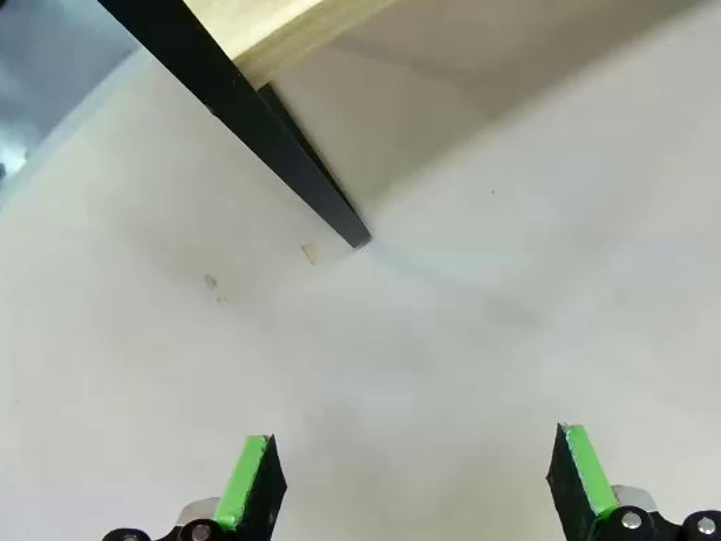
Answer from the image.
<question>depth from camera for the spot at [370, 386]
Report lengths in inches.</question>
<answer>9.5 in</answer>
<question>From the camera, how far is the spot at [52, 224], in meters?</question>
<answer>0.309 m</answer>
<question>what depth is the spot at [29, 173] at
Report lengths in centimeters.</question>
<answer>147.8 cm</answer>
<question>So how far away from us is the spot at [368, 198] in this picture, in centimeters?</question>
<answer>25.8 cm</answer>
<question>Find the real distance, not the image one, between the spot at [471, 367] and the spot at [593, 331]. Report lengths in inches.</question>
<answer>2.5 in</answer>
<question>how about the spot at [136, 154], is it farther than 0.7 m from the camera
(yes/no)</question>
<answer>No</answer>
